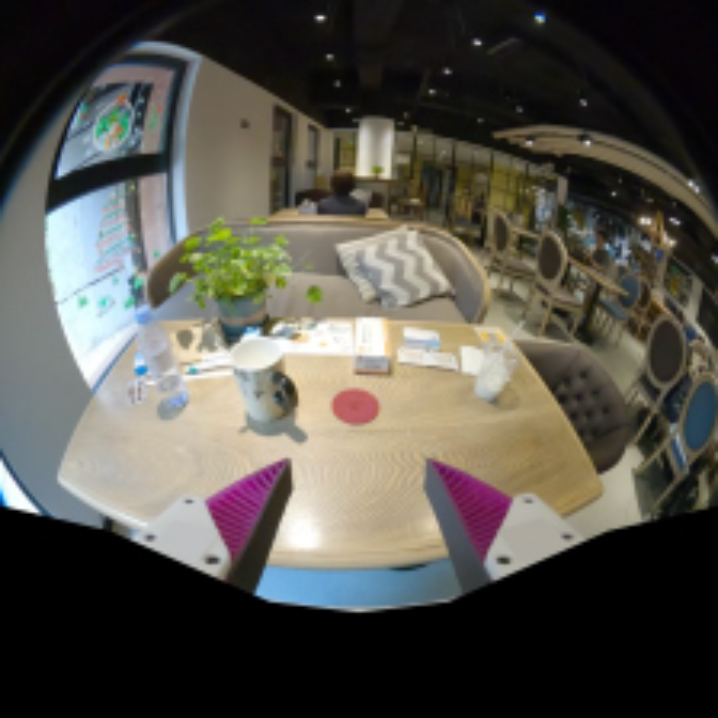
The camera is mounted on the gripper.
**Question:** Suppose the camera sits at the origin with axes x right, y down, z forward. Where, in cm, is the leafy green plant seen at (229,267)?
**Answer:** (-30.1, -20.5, 56.7)

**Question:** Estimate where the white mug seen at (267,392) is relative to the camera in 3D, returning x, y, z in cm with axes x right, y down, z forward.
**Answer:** (-14.9, 5.6, 42.9)

